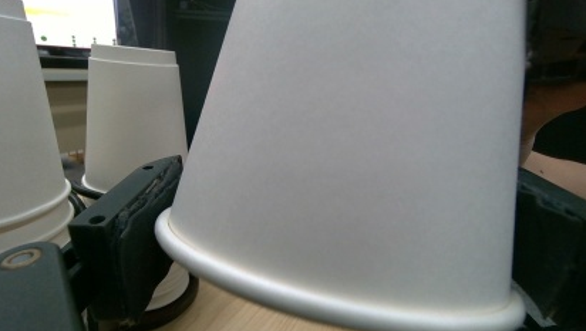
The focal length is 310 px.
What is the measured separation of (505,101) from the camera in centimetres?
6.4

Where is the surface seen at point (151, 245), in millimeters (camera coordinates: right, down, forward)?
(-36, 20, 78)

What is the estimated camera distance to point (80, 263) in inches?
2.66

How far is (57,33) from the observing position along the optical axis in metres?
1.443

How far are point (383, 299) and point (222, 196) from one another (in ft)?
0.122

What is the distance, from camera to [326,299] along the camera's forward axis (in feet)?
0.181

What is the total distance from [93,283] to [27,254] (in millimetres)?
14

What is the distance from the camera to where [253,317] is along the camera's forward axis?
0.968 ft

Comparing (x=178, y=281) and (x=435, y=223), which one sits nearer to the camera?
(x=435, y=223)

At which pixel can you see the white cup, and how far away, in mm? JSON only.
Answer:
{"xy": [359, 158], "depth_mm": 58}

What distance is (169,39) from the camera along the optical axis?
1.498 m

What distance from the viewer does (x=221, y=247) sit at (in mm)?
64

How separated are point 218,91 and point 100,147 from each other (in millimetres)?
201

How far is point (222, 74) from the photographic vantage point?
0.073 meters

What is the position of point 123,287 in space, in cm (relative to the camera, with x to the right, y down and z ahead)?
(-3.8, 2.7, 6.9)

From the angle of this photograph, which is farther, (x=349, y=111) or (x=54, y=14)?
(x=54, y=14)

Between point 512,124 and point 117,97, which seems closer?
point 512,124
